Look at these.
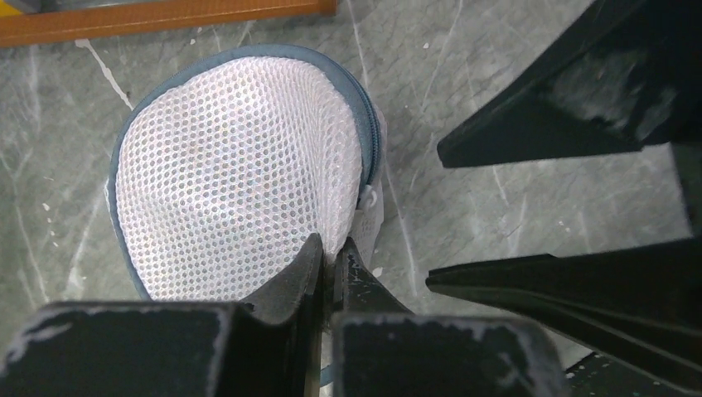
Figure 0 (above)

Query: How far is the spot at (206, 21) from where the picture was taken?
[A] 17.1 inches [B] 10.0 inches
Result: [B]
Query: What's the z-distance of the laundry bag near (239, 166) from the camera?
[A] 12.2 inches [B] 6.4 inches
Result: [B]
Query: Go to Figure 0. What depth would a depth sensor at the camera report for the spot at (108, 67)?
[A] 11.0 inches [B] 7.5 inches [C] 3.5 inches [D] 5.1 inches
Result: [A]
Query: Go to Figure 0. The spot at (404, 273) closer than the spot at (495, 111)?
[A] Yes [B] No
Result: [B]
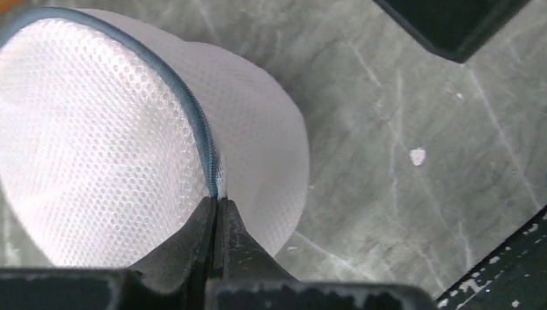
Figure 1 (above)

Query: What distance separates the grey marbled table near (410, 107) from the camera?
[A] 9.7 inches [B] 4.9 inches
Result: [A]
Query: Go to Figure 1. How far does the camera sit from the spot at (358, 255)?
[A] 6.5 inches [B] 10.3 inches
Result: [B]
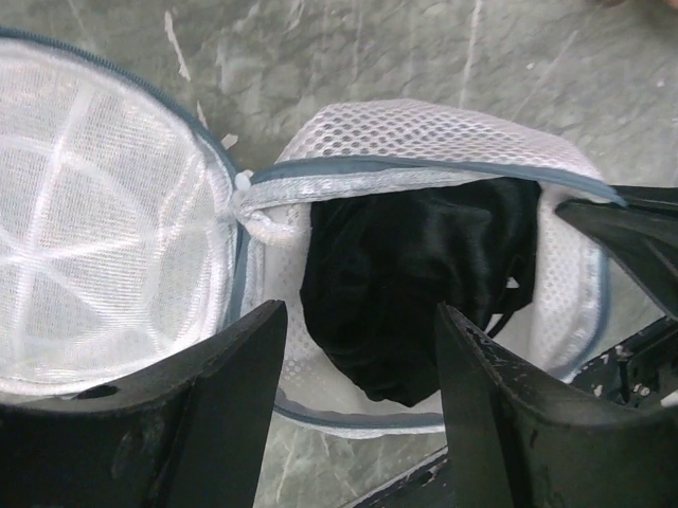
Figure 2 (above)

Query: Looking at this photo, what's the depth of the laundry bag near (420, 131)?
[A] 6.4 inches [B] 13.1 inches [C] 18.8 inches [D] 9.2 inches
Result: [A]
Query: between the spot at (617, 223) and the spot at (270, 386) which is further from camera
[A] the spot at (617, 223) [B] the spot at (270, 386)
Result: [A]
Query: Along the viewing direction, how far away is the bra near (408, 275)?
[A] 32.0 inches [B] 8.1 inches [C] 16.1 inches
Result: [B]
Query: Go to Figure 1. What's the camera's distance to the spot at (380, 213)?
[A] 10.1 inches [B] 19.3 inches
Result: [A]
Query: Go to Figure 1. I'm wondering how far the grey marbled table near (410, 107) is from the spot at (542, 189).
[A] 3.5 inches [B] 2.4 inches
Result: [A]
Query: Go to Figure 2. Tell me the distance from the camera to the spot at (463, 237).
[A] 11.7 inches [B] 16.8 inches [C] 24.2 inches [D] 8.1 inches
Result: [D]
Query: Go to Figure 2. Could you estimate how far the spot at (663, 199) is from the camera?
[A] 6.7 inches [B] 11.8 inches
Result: [A]
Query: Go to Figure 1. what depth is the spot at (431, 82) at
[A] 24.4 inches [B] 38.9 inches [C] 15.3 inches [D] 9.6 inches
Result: [D]
